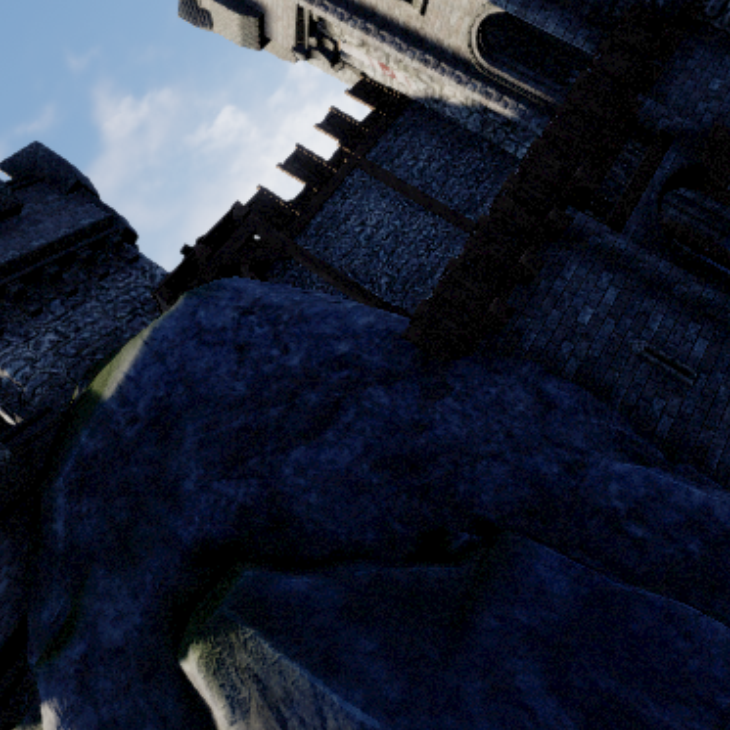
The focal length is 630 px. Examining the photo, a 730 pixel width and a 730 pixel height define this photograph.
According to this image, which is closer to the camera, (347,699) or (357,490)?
(347,699)

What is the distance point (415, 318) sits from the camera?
10.2m

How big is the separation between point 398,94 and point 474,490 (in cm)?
1713

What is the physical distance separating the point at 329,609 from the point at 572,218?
698 centimetres

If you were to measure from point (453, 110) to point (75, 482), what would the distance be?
14.6 metres

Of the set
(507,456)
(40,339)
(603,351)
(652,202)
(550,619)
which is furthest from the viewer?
(40,339)

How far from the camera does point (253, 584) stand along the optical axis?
7025 millimetres

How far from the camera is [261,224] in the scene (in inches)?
551

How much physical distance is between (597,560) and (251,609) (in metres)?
3.75

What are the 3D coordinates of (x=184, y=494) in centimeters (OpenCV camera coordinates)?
(-253, 174, 881)

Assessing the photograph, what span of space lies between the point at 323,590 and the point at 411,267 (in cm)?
1237

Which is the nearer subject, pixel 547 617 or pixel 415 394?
pixel 547 617

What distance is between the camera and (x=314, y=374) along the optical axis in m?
9.31

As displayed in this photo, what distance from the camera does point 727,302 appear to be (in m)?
10.4

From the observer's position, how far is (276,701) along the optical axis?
622 cm

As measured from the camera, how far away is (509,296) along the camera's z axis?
10.1 metres

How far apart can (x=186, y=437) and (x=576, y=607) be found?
216 inches

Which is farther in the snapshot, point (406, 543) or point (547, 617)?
point (406, 543)

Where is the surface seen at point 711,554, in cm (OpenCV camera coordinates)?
(363, 194, 734)

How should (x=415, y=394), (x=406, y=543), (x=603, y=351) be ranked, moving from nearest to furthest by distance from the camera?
(x=406, y=543)
(x=415, y=394)
(x=603, y=351)

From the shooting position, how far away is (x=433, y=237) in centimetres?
1840

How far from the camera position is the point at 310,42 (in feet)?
60.6

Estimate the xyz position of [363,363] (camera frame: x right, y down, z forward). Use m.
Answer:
(-0.07, -0.08, 9.53)
